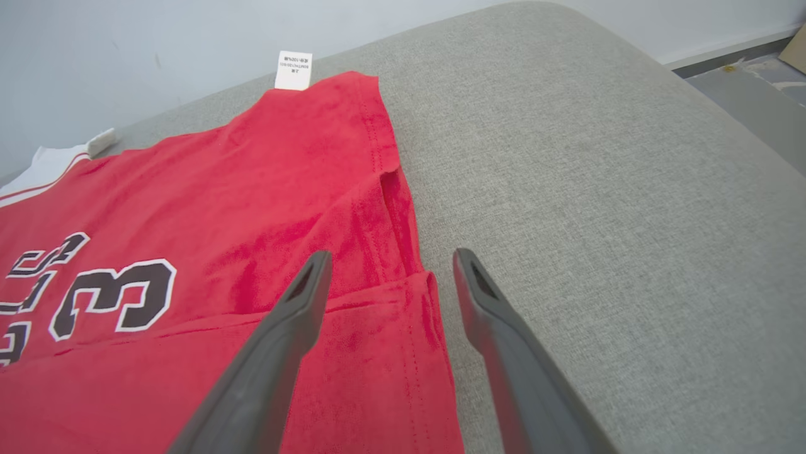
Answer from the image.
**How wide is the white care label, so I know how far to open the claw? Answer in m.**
~0.026 m

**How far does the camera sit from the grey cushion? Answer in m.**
~0.173 m

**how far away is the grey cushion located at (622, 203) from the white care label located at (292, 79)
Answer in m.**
~0.239 m

